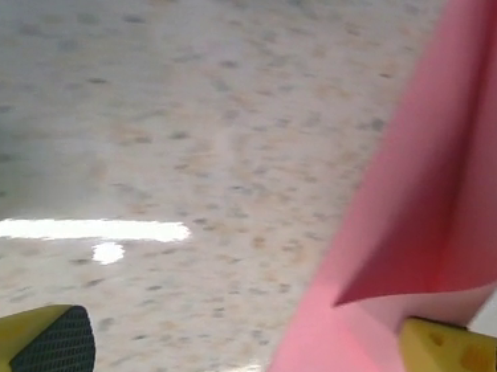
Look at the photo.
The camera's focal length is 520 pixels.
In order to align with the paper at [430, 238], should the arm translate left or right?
right
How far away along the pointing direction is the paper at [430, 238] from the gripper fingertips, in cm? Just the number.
10.2
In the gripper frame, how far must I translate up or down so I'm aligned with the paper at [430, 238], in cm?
5.7 down
